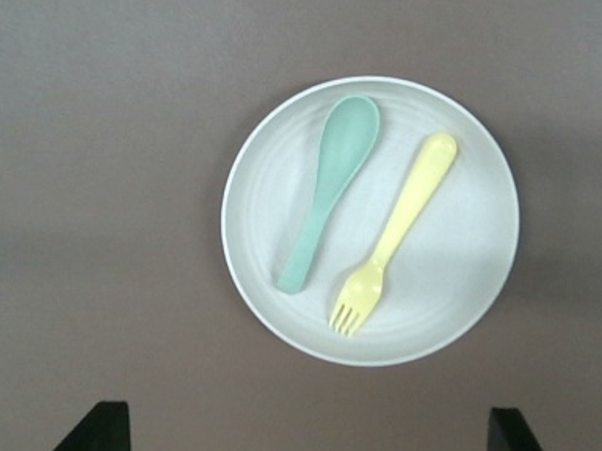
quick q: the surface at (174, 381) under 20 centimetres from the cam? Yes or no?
No.

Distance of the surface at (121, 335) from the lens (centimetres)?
About 46.1 centimetres from the camera.

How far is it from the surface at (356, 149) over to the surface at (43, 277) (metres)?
About 0.245 metres.

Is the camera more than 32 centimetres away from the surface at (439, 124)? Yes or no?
Yes.

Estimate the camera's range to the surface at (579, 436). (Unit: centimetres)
Maybe 45.5 centimetres.

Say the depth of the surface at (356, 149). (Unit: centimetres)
40.6 centimetres from the camera.

